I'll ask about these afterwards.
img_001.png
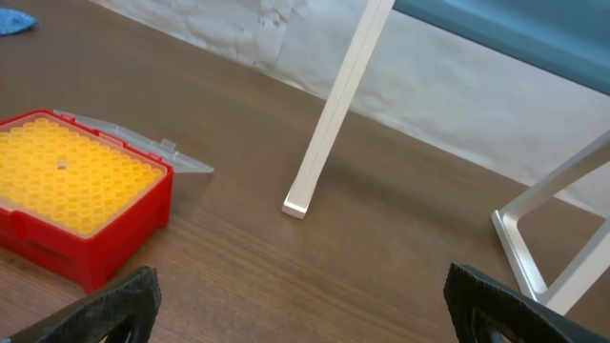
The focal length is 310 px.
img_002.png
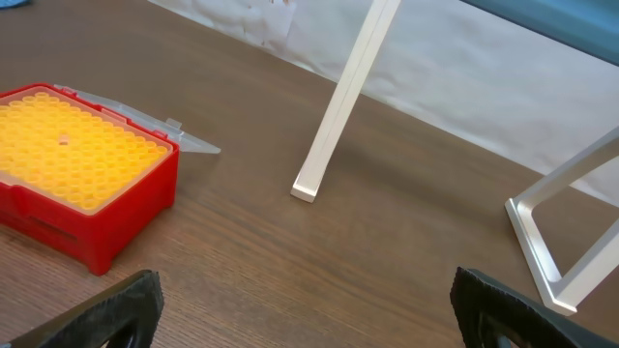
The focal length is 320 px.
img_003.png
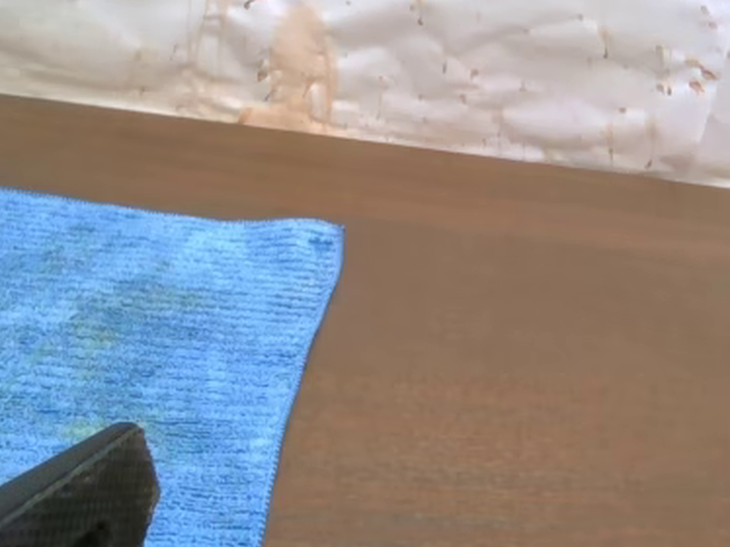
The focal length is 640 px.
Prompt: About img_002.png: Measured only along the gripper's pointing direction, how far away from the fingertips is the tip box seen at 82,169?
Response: About 10.0 centimeters.

